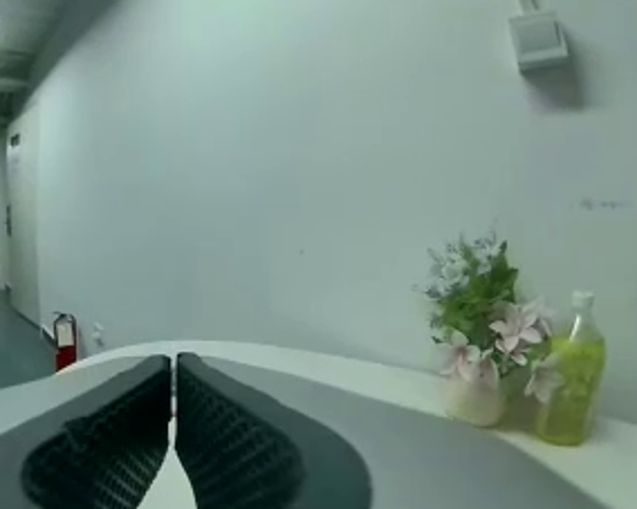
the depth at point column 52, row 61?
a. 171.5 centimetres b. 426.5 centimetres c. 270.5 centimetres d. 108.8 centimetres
a
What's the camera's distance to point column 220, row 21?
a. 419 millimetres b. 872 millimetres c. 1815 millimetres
b
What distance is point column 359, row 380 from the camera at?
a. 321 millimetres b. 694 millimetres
b
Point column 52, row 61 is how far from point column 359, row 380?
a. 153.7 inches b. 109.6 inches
b
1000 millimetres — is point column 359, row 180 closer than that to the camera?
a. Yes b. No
a
